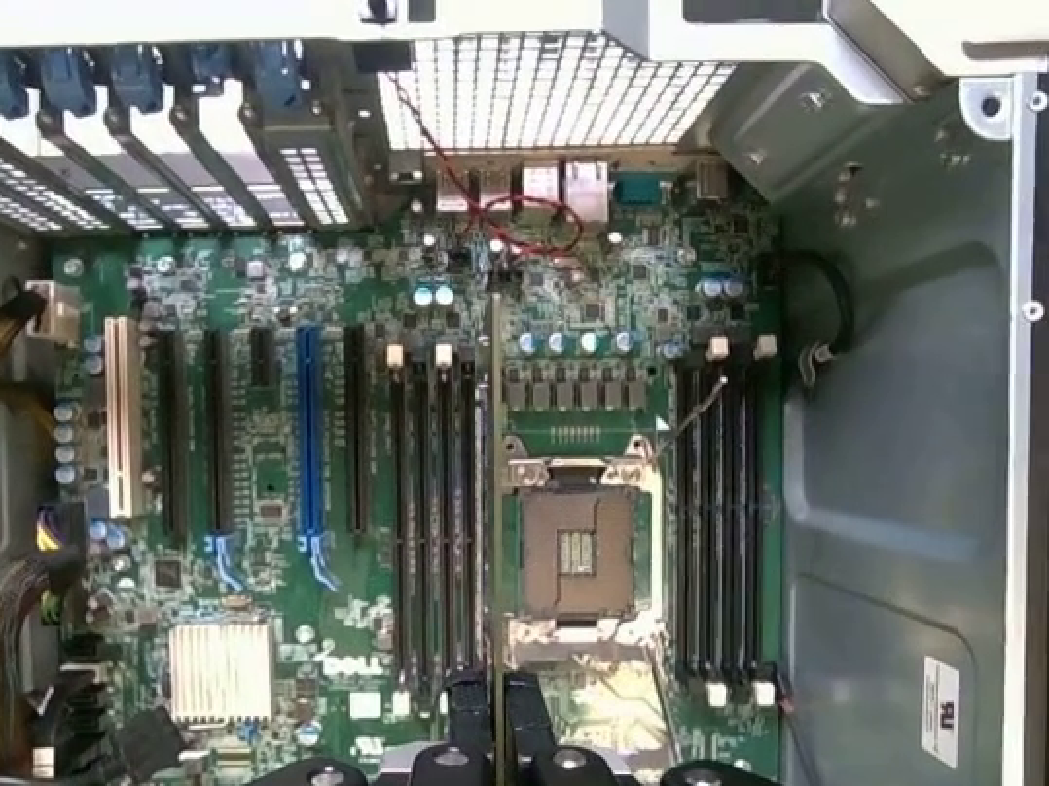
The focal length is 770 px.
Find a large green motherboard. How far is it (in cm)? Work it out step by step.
Location: (403, 467)
Edge pixels: (89, 541), (776, 490)
Span in the image = √((776 - 89)² + (541 - 490)²) = 689 px
Real span ≈ 30.4 cm
Distance = focal length × real span / span in the image = 770 × 30.4 / 689 = 34.0 cm
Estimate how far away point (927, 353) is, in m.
0.23
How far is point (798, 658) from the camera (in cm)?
32.3
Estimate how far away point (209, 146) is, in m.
0.24
